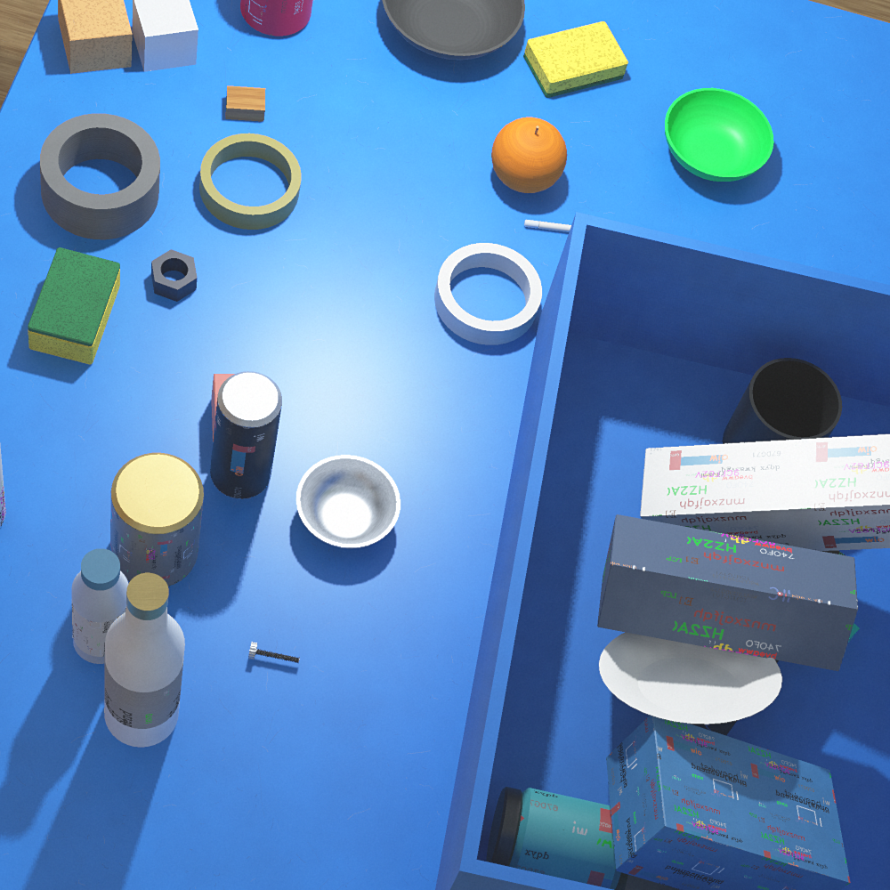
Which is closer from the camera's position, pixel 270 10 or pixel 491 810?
pixel 491 810

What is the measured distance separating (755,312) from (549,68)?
0.368 m

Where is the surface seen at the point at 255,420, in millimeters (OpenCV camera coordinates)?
(-154, -20, 1666)

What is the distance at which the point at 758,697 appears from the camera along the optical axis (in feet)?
5.255

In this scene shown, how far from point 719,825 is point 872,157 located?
819 millimetres

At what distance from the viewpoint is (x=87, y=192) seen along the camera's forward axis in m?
1.855

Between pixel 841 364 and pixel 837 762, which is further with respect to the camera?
pixel 841 364

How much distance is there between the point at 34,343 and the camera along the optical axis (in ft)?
5.938

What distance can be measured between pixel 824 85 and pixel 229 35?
0.612m

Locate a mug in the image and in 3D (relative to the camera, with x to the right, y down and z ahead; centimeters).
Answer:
(786, 404), at (31.4, -3.7, 188.3)

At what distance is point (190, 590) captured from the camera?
5.675 ft

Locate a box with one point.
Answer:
(95, 35)

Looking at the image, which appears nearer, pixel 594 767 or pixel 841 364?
pixel 594 767

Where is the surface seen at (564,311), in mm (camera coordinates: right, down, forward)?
(100, -112, 1719)

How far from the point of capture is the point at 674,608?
162.9 centimetres

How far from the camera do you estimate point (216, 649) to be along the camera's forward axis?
1707 millimetres

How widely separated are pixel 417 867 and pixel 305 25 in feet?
2.836

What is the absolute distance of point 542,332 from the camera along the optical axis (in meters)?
1.842

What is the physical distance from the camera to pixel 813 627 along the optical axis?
1.621 metres
